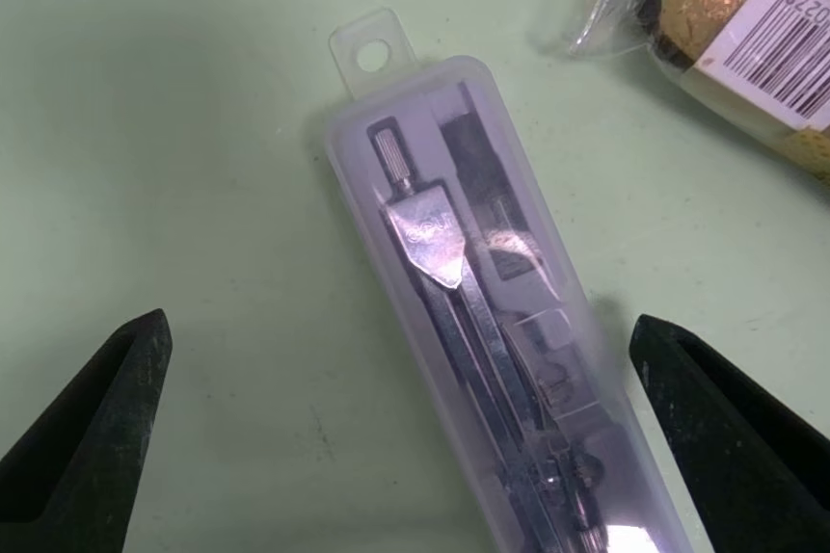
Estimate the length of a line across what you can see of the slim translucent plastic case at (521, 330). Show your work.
Physical span ≈ 3.6 cm
Opposite edges: (424, 373), (587, 303)
Span in the image = sqrt((587 - 424)^2 + (373 - 303)^2) = 177 px
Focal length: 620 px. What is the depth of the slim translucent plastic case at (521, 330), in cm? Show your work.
Distance = focal length * physical span / span in the image = 620 * 3.6 / 177 = 12.6 cm
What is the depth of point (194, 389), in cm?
14.3
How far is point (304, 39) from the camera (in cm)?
13.8
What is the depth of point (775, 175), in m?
0.13
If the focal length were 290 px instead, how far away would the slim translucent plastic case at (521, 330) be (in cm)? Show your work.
Distance = focal length * physical span / span in the image = 290 * 3.6 / 177 = 5.9 cm
